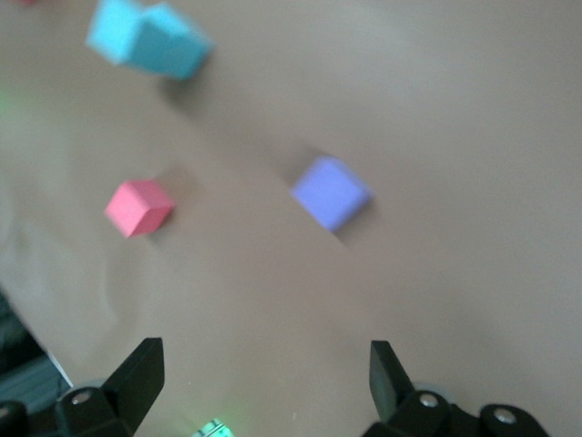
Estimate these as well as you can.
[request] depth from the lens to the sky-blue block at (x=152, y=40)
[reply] 17.0 inches
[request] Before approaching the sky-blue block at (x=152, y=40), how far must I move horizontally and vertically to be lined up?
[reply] 6.3 inches left, then 9.8 inches up
